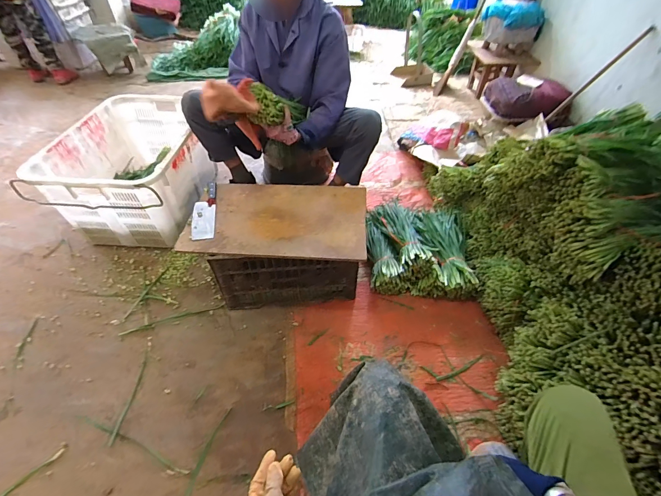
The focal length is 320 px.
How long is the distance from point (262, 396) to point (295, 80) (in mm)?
1132

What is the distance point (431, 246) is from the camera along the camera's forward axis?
1.210 metres

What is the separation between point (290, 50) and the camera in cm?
118.6

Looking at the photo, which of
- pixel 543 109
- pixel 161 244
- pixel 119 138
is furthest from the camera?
pixel 543 109

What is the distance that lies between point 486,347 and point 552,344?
257 millimetres

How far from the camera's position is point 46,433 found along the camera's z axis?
2.894 feet

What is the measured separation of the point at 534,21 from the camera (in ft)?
6.390

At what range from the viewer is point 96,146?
1.379m

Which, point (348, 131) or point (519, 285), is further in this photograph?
point (348, 131)

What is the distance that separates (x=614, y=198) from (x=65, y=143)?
184.9 centimetres

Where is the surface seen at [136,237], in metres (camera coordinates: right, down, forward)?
(-0.780, -0.044, 1.286)

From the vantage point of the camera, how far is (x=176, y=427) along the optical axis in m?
0.892

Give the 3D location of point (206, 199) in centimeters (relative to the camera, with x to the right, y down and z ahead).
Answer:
(-42.4, -16.6, 109.0)

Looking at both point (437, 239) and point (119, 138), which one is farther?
point (119, 138)

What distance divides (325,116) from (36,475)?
1.361 metres

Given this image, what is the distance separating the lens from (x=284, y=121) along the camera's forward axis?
1078 mm

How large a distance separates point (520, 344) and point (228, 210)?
3.199 ft

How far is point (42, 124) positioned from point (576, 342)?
2939mm

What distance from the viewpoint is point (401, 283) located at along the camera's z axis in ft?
3.822

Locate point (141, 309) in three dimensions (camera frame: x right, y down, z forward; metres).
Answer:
(-0.673, 0.220, 1.142)

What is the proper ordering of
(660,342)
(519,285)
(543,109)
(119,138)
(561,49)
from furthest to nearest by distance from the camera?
(561,49) → (543,109) → (119,138) → (519,285) → (660,342)

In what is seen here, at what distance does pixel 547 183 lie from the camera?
85.2 cm

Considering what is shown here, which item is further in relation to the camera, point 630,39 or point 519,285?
point 630,39
